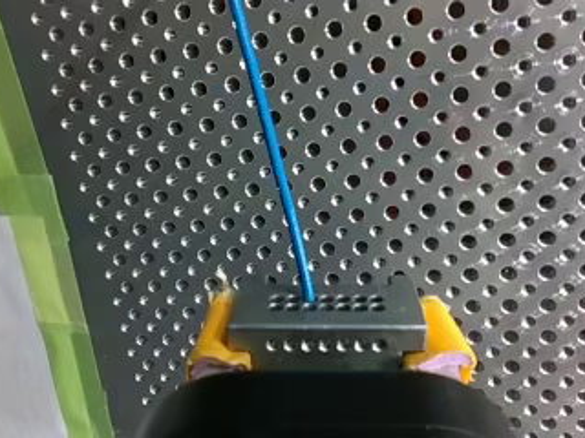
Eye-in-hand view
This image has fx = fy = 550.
Query: If I'm looking through this camera, how far away is the perforated metal worktop near 521,137?
Result: 277 millimeters, roughly.
Query: From the camera, how far is point 123,83?
Result: Roughly 325 millimeters from the viewpoint.
Query: So how far away from us is point 430,104 in this picture?
Result: About 284 millimeters from the camera.
Query: What's the distance from my viewpoint to point 207,216?
Result: Roughly 339 millimeters from the viewpoint.
Query: What's the distance from my viewpoint to point 141,214?
Result: It's about 351 millimeters away.
Query: Need depth of point 187,232 from the camera.
Result: Maybe 347 millimeters.
Query: is point 68,41 further away than 800 millimeters from cam
Result: no
Query: Tell me how far into the scene point 317,280 sits, measured from the camera.
Result: Depth: 335 millimeters.
